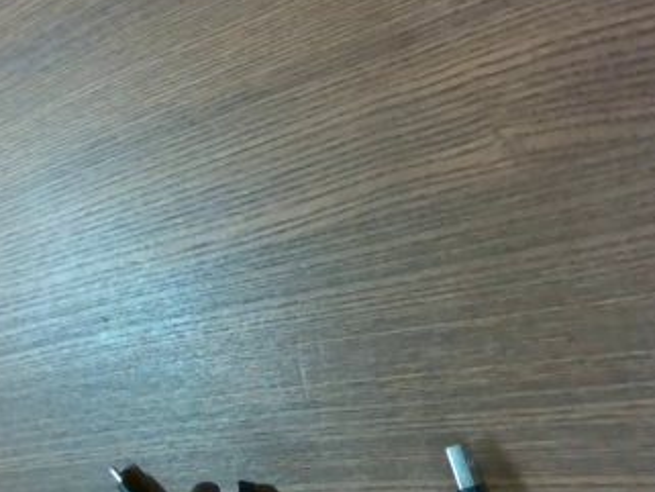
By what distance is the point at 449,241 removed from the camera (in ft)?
0.70

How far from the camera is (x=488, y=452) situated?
203 millimetres

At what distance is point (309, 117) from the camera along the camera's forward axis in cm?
23.2

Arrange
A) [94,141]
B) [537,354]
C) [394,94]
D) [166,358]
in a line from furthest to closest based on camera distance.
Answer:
[94,141], [166,358], [394,94], [537,354]

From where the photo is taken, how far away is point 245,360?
0.764 ft

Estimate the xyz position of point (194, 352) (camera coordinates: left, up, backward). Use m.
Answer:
(0.050, -0.039, -0.241)

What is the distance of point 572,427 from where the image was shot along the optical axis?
19.6cm

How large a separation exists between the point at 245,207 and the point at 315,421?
7.9 centimetres

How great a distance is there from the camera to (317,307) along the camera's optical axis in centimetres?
22.5

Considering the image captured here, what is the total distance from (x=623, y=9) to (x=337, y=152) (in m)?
0.09

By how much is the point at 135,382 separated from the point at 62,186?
0.09 m

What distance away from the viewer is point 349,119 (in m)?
0.23

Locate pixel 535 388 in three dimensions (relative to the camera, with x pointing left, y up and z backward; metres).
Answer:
(-0.060, -0.042, -0.200)

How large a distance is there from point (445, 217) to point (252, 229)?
6.8 cm

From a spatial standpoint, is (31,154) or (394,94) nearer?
(394,94)

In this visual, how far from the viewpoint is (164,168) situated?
0.826 feet

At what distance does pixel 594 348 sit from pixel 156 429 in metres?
0.15

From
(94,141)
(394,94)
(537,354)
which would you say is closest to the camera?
(537,354)

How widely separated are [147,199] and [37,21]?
0.10 m

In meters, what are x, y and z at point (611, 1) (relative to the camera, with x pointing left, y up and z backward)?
(-0.079, 0.069, -0.202)

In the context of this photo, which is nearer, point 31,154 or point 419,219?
point 419,219

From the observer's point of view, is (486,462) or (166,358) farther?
(166,358)

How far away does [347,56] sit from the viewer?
0.23 meters
